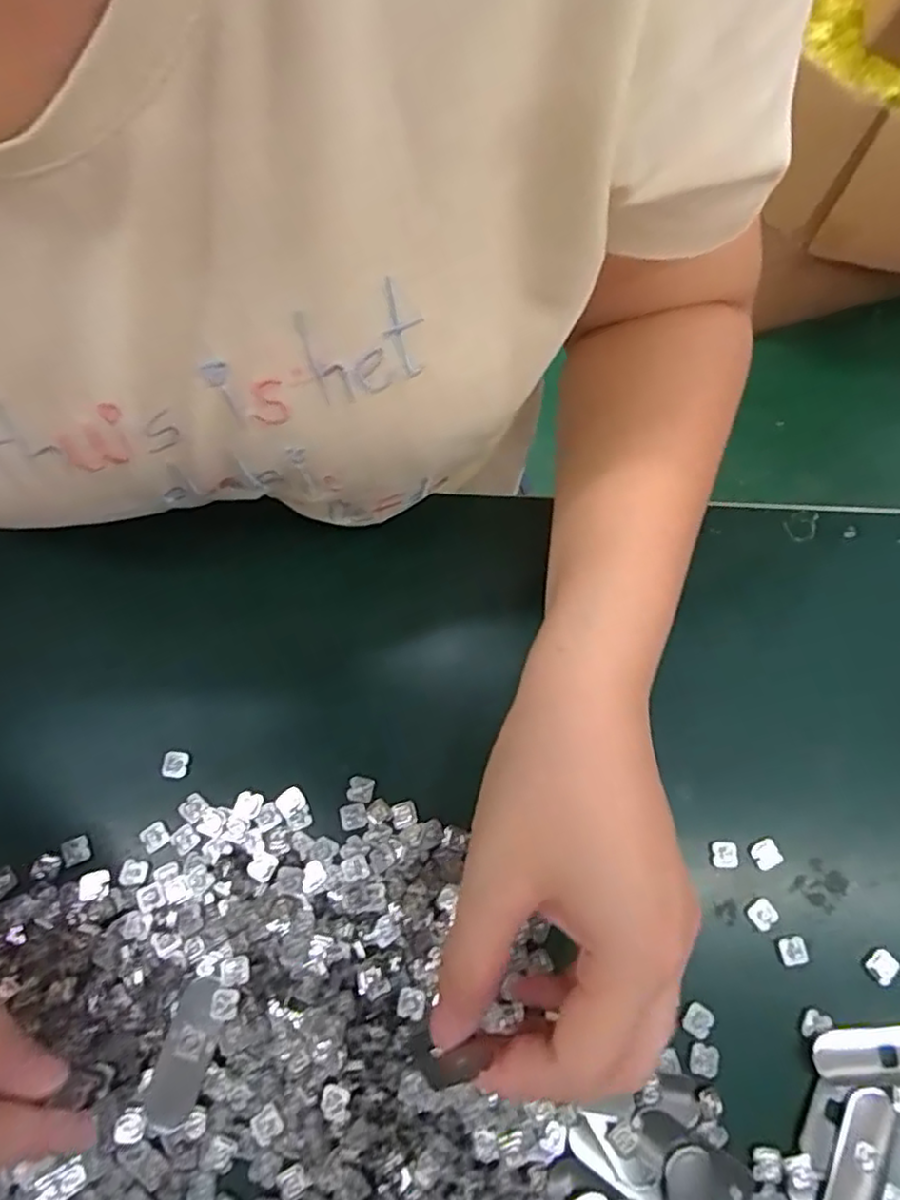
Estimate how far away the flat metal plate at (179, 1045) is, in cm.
24.6
